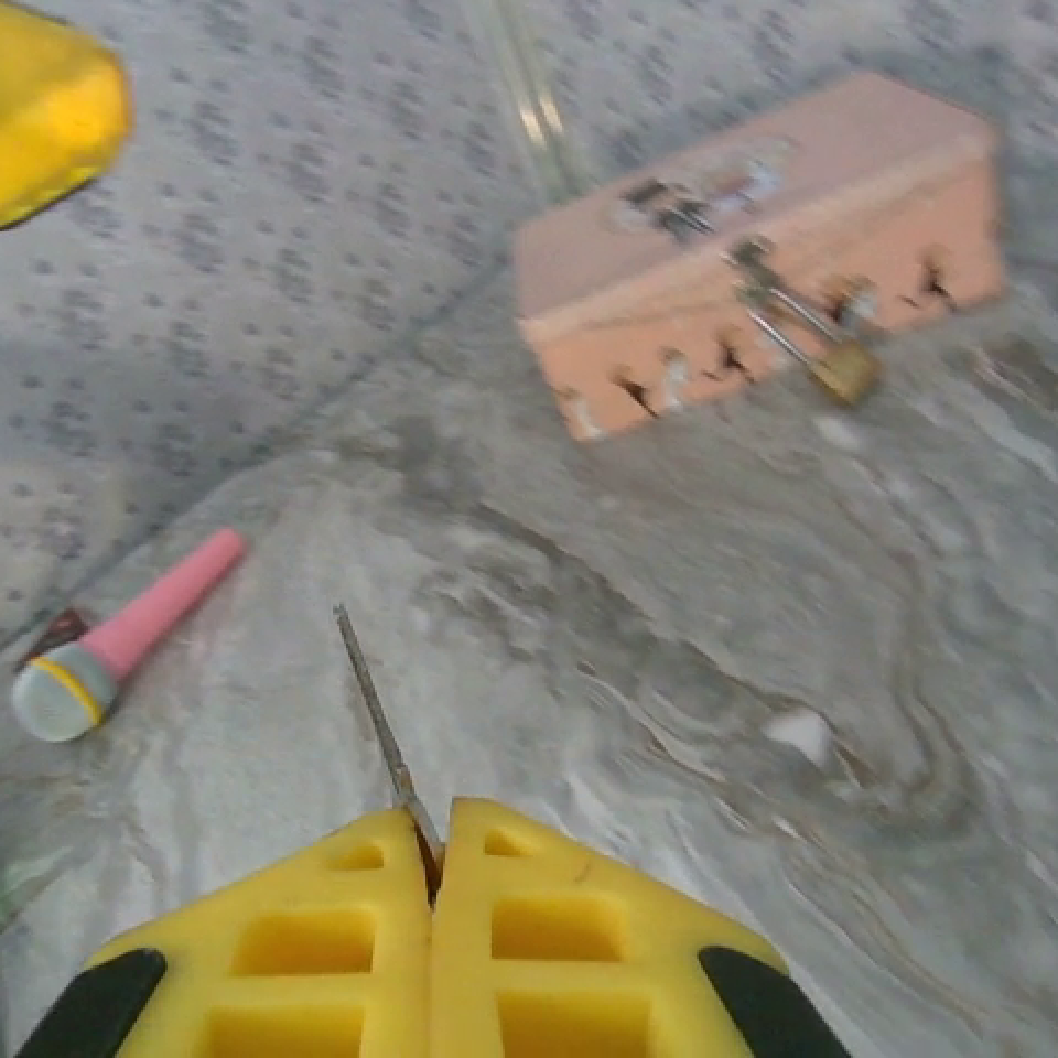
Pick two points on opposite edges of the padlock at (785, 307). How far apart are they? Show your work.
Actual size ≈ 9.7 cm
Edge pixels: (729, 253), (870, 390)
Size in the image = √((870 − 729)² + (390 − 253)²) = 197 px
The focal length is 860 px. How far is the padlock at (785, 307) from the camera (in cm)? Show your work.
Depth = focal length × actual size / size in the image = 860 × 9.7 / 197 = 42.3 cm
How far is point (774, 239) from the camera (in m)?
0.425
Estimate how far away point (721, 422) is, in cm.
46.1
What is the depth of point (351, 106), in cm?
73.8
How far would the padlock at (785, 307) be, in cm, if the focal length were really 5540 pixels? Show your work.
Depth = focal length × actual size / size in the image = 5540 × 9.7 / 197 = 272.8 cm
